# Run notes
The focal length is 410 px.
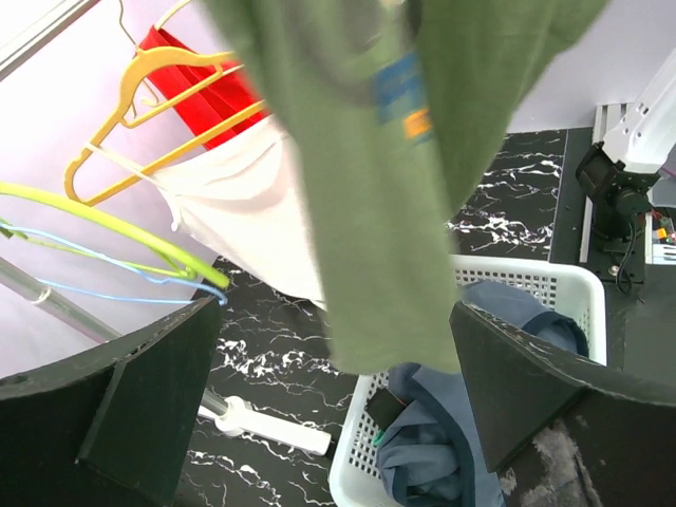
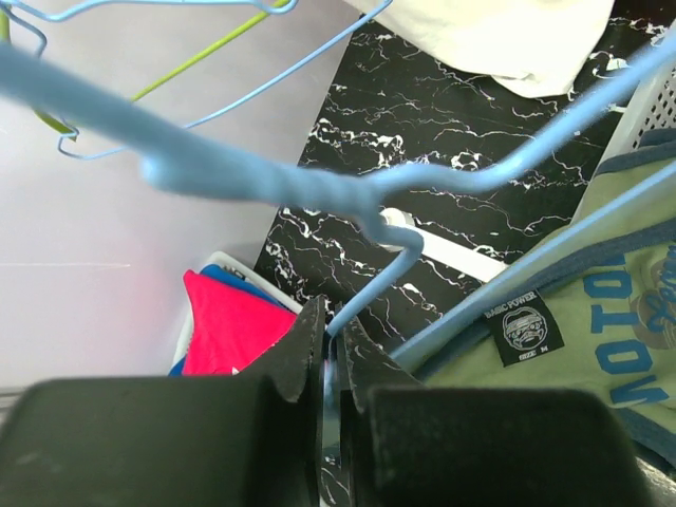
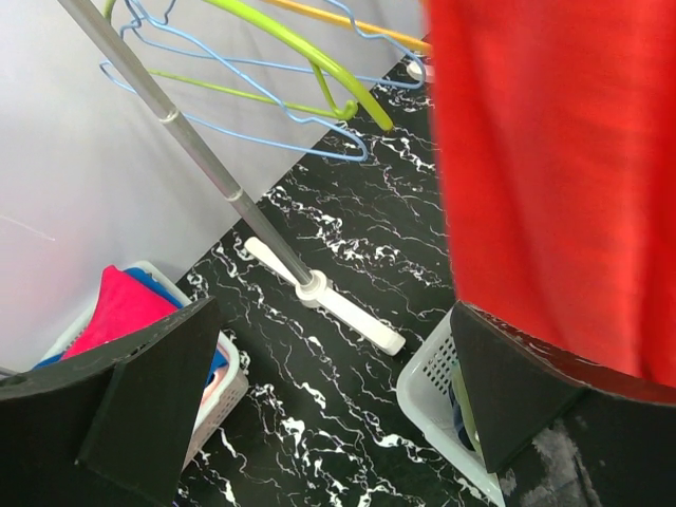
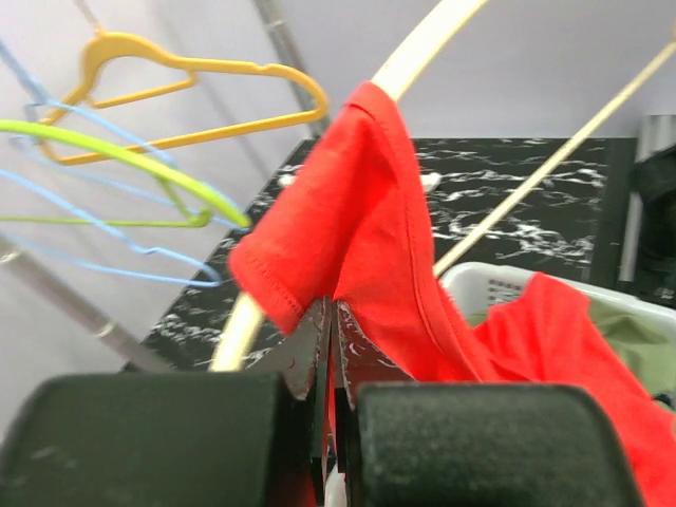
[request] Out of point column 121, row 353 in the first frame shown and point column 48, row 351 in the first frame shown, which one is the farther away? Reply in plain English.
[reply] Point column 48, row 351 in the first frame shown.
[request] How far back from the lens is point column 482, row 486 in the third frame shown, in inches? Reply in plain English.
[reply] It's roughly 14.9 inches from the lens.
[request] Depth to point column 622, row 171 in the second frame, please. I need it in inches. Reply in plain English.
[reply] Somewhere near 12.9 inches.
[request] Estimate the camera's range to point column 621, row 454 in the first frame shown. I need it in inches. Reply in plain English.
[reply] Its depth is about 2.4 inches.
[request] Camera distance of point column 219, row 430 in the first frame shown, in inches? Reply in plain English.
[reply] It's roughly 26.9 inches from the lens.
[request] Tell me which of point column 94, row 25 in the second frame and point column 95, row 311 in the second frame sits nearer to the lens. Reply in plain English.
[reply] Point column 94, row 25 in the second frame is nearer.
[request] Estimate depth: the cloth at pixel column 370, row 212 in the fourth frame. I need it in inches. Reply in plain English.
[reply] 5.4 inches from the camera.
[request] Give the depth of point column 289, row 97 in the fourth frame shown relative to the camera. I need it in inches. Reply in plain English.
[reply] It's about 41.0 inches away.
